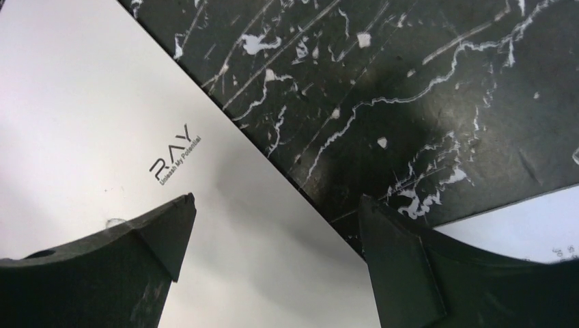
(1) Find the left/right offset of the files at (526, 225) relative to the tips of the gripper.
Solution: Right 113 millimeters.
